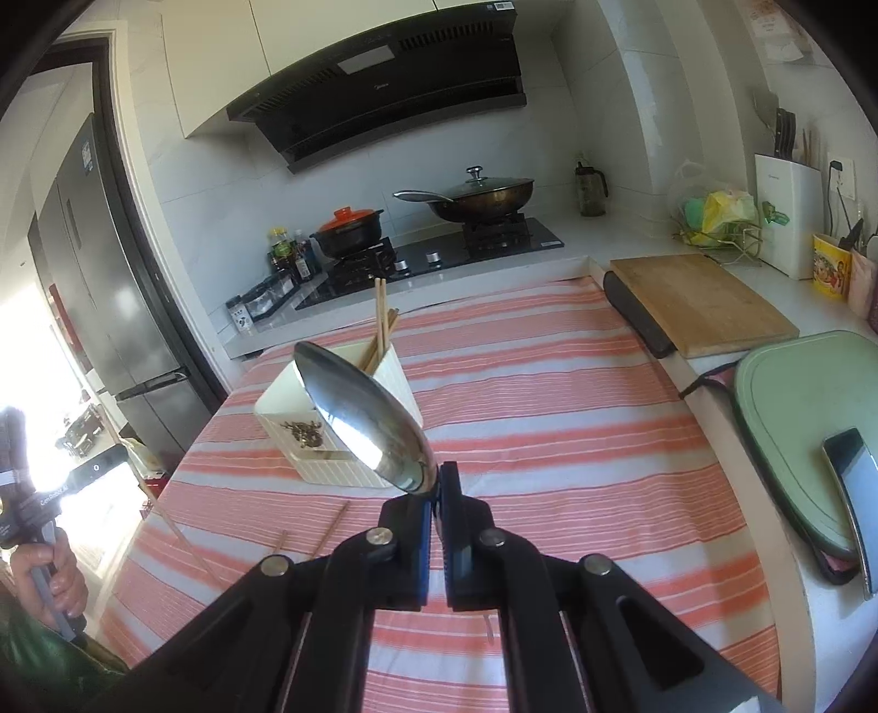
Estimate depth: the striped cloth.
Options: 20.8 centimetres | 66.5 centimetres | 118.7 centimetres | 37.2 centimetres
37.2 centimetres
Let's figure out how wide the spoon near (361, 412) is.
2.0 centimetres
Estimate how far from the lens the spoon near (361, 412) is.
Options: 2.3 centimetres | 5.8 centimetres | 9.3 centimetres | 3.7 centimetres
9.3 centimetres
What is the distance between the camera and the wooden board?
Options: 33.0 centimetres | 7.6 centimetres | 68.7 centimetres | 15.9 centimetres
33.0 centimetres
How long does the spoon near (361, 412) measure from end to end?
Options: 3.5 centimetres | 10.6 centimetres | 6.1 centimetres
6.1 centimetres
